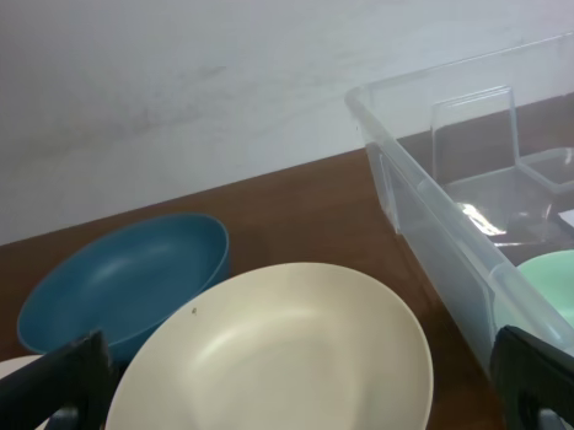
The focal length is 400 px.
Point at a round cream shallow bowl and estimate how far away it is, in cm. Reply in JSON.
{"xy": [293, 351], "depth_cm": 31.2}
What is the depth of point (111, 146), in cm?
56.9
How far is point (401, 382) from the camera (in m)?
0.248
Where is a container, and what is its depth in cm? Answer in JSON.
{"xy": [527, 133], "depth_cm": 46.2}
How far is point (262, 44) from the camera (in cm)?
53.5
